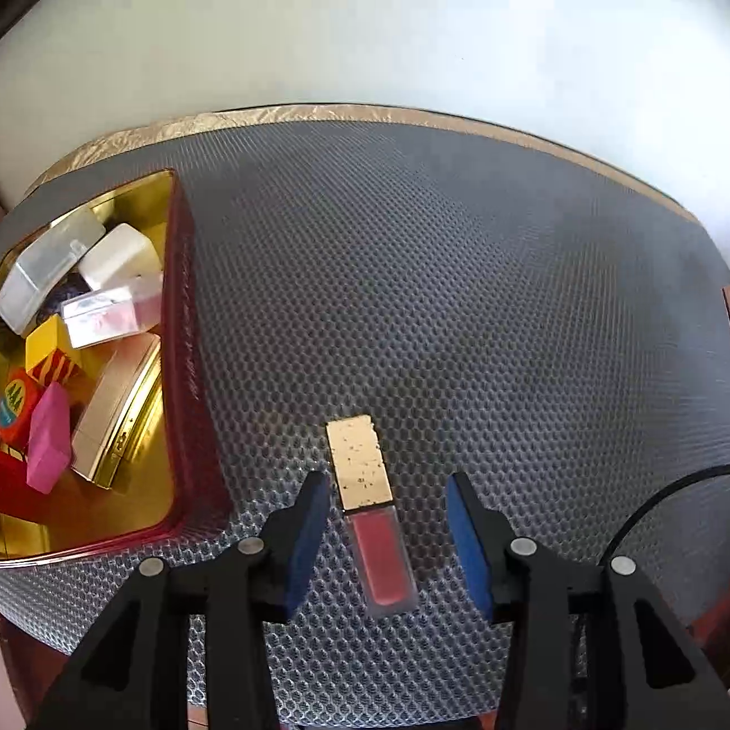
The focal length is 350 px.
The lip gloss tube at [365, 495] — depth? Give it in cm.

12cm

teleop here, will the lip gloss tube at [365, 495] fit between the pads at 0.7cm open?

no

